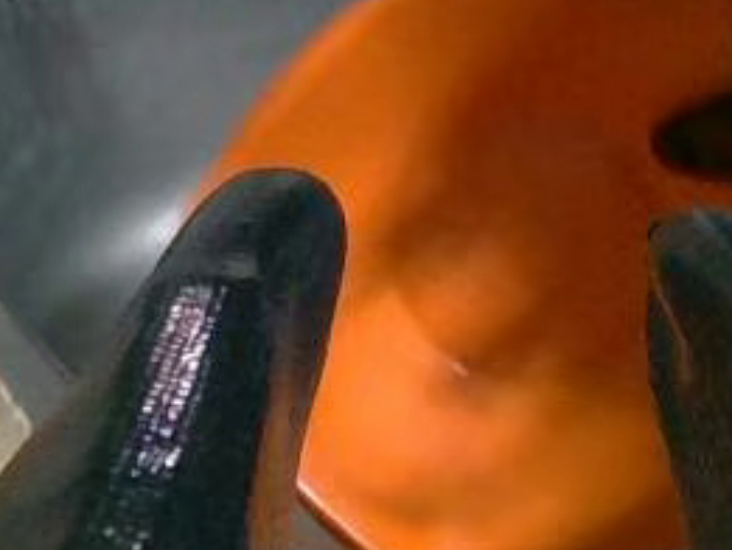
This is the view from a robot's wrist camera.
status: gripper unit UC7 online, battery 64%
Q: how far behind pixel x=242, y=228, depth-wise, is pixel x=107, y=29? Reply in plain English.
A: 375 millimetres, approximately.
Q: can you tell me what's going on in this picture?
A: a close-up from a gripper camera shows dark gripper fingers in front of a smooth, rounded orange object, with a blurry grey surface behind it.
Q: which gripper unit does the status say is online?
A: the gripper unit online is UC7.
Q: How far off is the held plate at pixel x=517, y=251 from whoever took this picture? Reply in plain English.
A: It's about 389 millimetres away.
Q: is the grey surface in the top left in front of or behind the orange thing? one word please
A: behind
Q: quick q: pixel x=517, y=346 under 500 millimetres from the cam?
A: yes
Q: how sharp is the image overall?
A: pretty blurry and low-res
